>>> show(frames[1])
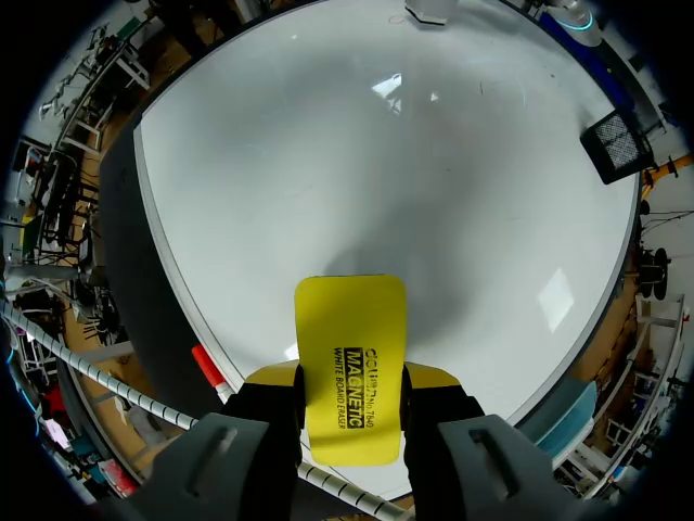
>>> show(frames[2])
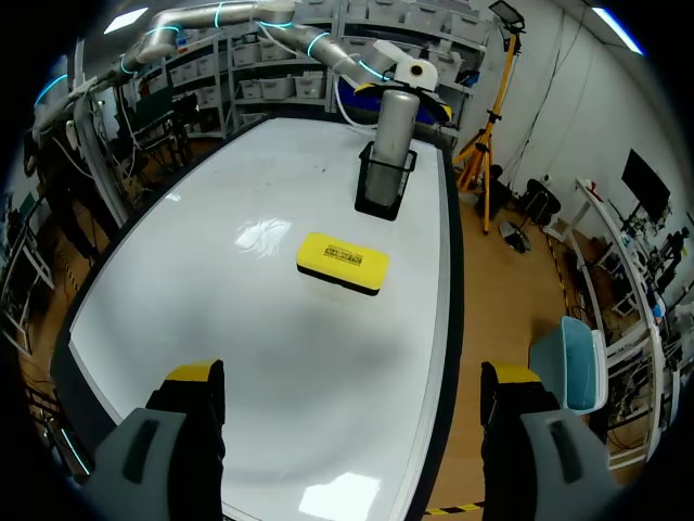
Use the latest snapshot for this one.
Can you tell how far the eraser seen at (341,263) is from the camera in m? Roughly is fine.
0.27 metres
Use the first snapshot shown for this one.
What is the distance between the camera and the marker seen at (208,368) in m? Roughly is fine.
0.15 metres
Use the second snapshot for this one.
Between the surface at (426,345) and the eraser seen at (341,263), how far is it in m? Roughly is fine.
0.14 metres
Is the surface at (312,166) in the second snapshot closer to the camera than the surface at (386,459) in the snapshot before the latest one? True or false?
False
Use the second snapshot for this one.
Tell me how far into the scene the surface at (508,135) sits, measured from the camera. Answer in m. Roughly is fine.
1.68 metres
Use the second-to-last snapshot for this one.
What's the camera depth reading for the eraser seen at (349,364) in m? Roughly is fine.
0.09 metres
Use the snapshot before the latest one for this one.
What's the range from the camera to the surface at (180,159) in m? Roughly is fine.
0.16 metres
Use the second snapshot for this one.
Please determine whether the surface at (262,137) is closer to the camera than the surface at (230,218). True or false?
False
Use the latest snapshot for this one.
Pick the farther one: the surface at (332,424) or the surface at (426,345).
The surface at (426,345)
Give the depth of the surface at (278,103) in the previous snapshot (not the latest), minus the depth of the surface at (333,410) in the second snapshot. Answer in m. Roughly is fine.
-0.03 metres
